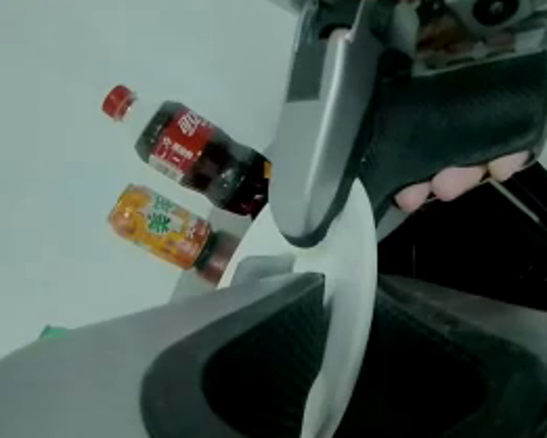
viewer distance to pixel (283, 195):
12.0 cm
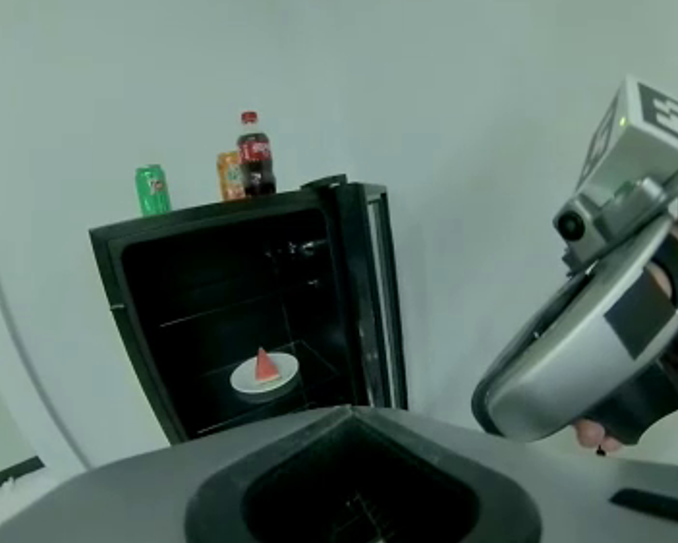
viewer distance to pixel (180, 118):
67.6 cm
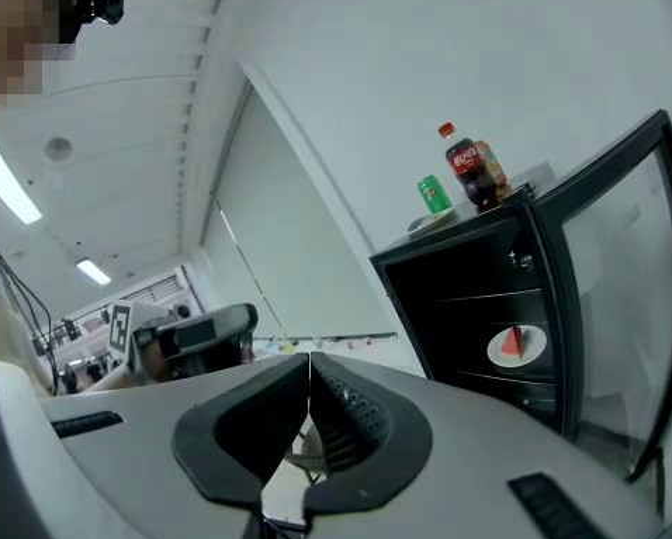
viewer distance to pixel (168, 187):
205.1 cm
